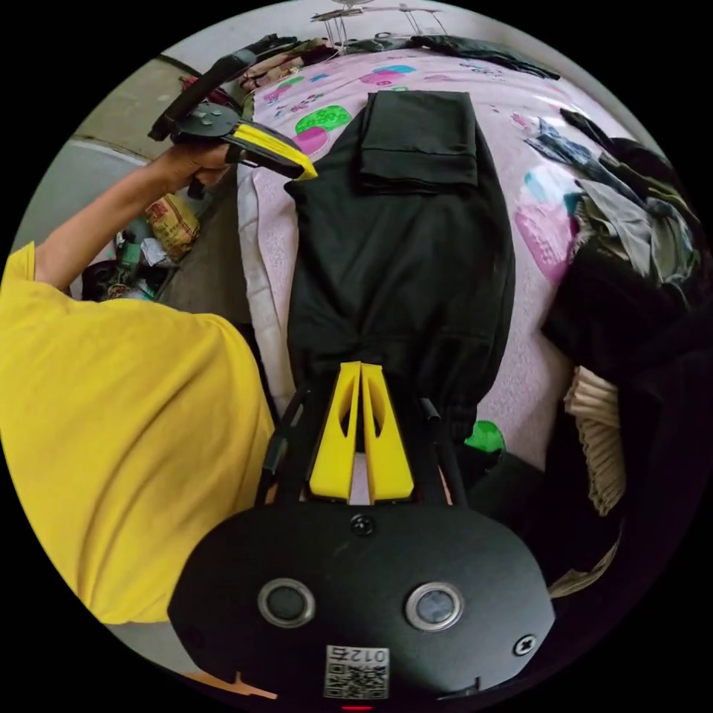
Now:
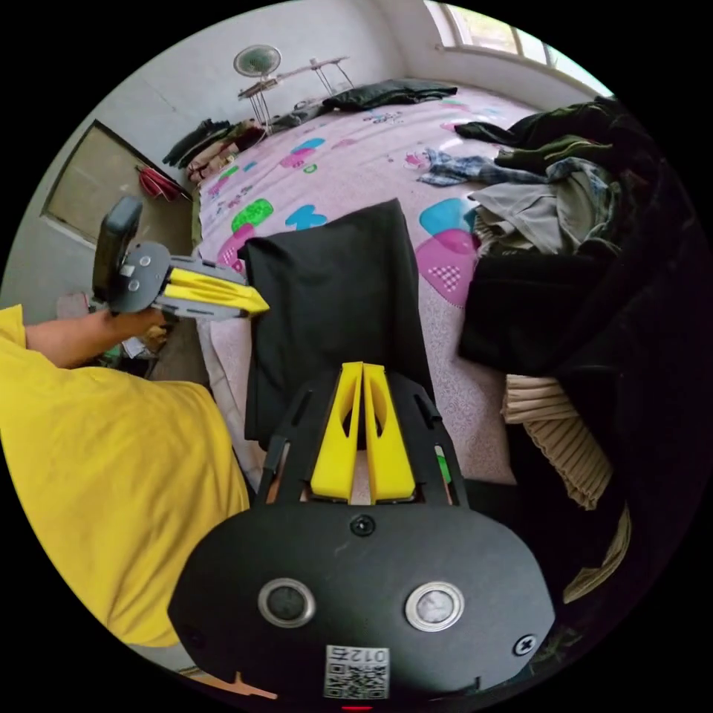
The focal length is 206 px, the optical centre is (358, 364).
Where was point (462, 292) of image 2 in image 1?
[555, 269]
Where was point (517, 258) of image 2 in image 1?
[610, 261]
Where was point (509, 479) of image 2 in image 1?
[540, 465]
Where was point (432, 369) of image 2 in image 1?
[512, 334]
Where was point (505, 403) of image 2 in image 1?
[572, 392]
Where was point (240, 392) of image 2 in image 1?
[284, 306]
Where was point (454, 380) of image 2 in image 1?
[528, 353]
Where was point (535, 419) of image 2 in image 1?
[589, 416]
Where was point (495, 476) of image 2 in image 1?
[531, 458]
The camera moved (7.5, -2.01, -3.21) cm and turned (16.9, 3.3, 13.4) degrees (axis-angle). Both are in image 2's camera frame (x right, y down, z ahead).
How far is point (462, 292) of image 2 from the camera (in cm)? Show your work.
Match in image 1: (555, 269)
Lens distortion: too large to triangulate
Depth ≈ 27.2 cm
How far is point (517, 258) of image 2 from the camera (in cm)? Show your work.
Match in image 1: (610, 261)
Lens distortion: too large to triangulate
Depth ≈ 20.0 cm
